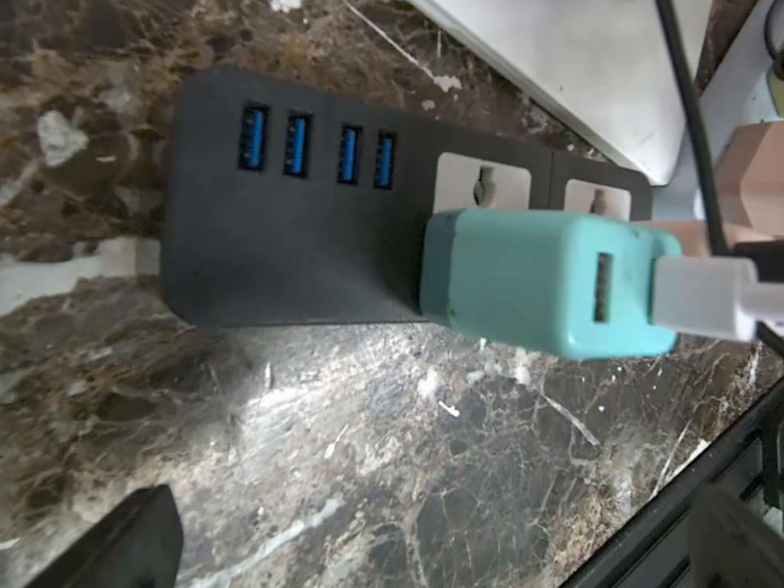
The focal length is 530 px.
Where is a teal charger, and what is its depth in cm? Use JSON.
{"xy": [539, 280], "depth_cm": 9.7}
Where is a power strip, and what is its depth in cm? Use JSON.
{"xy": [311, 179], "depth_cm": 11.2}
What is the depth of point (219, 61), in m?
0.13
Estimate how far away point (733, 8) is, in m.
0.28
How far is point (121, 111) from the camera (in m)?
0.12
